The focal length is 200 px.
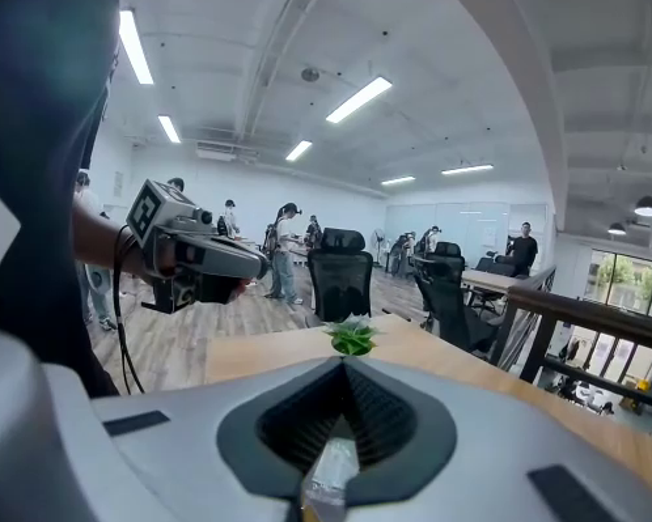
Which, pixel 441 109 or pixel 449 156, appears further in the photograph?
pixel 449 156

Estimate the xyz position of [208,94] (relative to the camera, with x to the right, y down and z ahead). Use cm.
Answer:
(-210.4, -287.8, 259.6)

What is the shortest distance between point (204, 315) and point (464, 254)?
18.393 feet

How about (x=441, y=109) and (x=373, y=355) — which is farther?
(x=441, y=109)

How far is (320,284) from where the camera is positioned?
4.620 ft

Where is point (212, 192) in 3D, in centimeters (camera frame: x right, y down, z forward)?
(-283.1, -167.4, 446.1)

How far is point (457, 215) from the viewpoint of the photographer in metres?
4.647

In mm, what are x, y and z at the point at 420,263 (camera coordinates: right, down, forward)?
(642, 19, 1250)

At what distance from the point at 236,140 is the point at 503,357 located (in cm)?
570.3

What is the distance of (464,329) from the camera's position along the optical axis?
3.795ft

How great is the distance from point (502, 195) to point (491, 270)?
2.100 metres

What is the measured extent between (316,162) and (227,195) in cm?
254.8

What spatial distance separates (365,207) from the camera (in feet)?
19.779

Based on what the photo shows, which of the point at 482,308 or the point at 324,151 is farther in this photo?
the point at 324,151

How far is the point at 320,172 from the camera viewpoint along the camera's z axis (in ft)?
17.387

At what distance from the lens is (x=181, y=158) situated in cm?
401.9

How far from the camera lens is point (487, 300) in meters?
2.716

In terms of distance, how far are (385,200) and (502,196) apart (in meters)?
3.527

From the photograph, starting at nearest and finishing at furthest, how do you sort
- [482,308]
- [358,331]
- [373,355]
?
1. [358,331]
2. [373,355]
3. [482,308]

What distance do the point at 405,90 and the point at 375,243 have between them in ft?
14.282

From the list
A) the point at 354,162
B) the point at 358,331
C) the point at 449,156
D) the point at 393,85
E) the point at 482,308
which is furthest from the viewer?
the point at 354,162

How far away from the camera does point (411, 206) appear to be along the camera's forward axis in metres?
5.771

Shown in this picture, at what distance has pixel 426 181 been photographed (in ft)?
18.009
